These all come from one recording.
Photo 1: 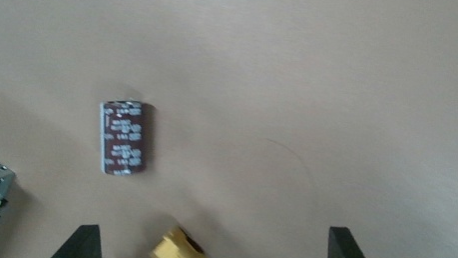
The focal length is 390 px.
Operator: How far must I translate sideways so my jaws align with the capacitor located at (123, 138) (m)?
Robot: 0.064m left
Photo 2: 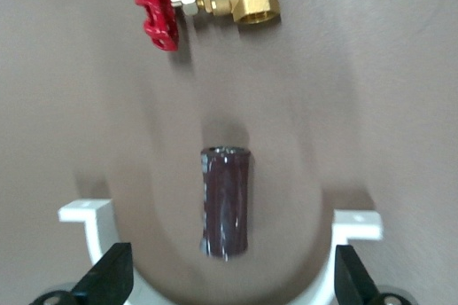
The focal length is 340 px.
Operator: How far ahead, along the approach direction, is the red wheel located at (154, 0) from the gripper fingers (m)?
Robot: 0.018m
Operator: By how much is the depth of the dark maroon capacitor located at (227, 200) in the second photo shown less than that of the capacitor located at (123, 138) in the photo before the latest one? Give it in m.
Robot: 0.051m
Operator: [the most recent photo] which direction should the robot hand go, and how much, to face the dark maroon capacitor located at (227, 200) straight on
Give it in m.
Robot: 0.006m left; 0.020m up
